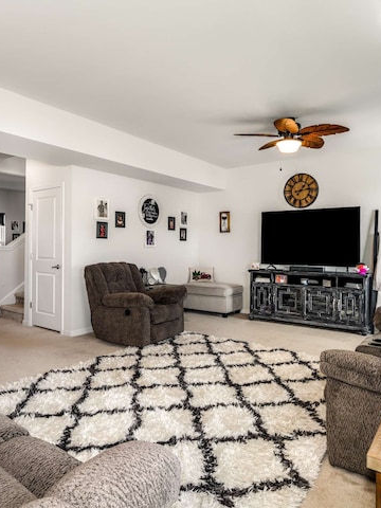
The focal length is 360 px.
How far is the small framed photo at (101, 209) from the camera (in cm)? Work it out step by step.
Opposite edges: (102, 198), (101, 220)
True span ≈ 30.1 cm
Apparent span = √((102 − 101)² + (220 − 198)²) = 22 px
Distance = focal length × true span / apparent span = 360 × 30.1 / 22 = 492.5 cm
